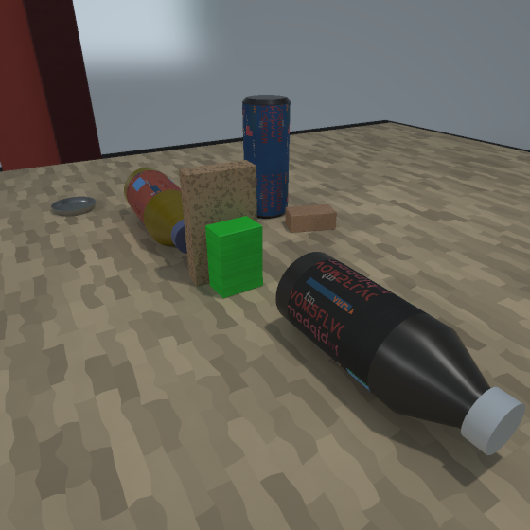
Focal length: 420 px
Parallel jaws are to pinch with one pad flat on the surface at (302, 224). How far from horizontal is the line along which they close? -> Approximately 0°.
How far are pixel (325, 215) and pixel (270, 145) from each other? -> Approximately 9.8 cm.
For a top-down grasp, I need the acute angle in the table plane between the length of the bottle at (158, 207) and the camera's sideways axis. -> Approximately 62°.
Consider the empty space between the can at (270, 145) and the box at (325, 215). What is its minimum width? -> Approximately 1.7 cm.
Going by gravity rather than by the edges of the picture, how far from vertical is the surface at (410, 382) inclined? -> Approximately 20°.
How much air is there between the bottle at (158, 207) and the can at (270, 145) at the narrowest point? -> Approximately 7.3 cm.
